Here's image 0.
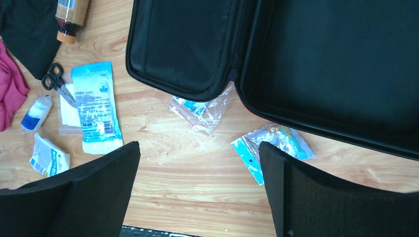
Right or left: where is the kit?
right
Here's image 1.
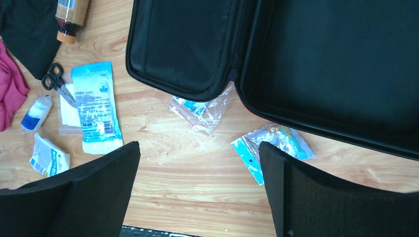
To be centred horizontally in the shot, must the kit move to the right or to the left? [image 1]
left
